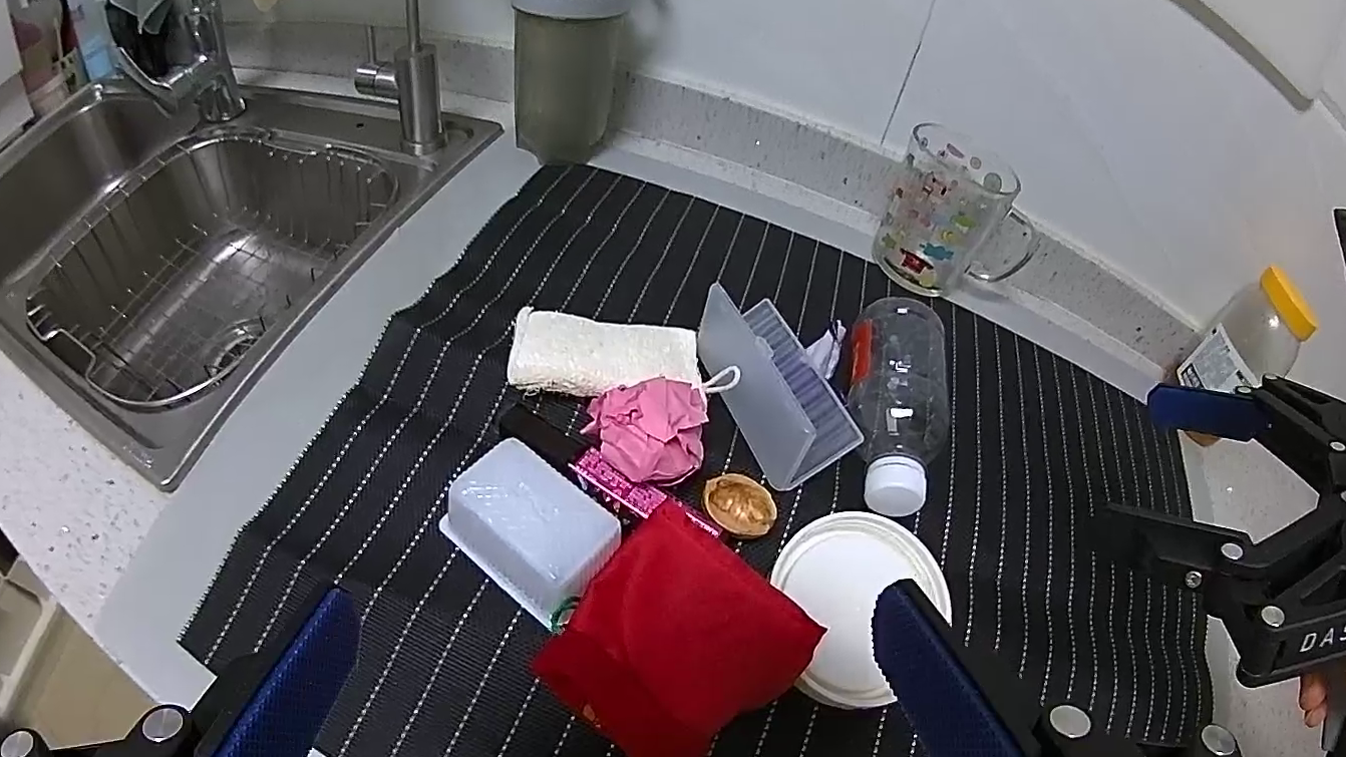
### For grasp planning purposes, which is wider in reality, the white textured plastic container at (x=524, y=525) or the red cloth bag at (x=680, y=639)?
The red cloth bag

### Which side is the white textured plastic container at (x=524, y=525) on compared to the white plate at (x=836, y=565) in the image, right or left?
Left

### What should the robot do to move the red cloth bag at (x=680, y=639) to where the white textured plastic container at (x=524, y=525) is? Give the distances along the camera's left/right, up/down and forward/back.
Left 0.064m, then up 0.047m, then forward 0.006m

